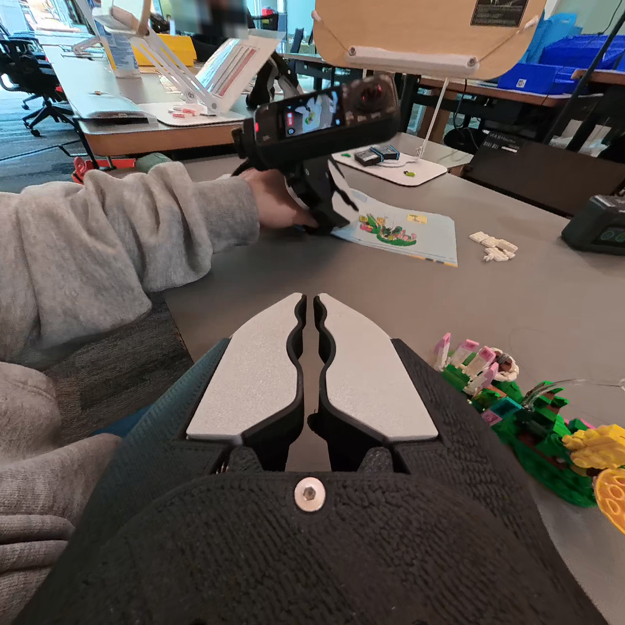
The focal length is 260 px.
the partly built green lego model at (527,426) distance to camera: 160 mm.
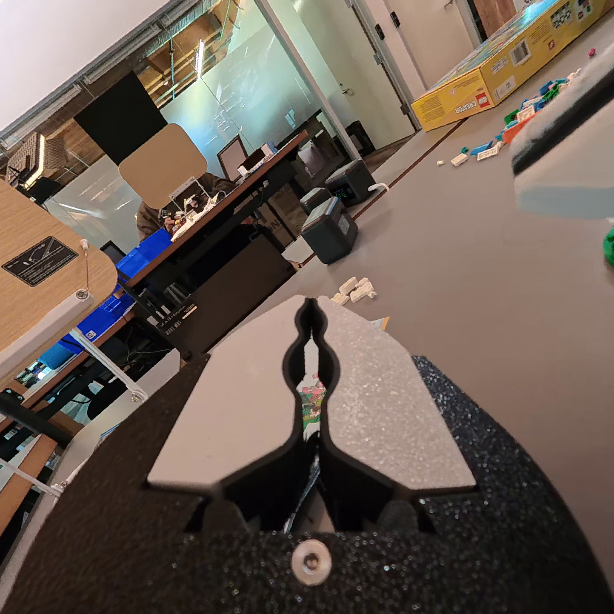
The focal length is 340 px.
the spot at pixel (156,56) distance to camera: 3571 mm.
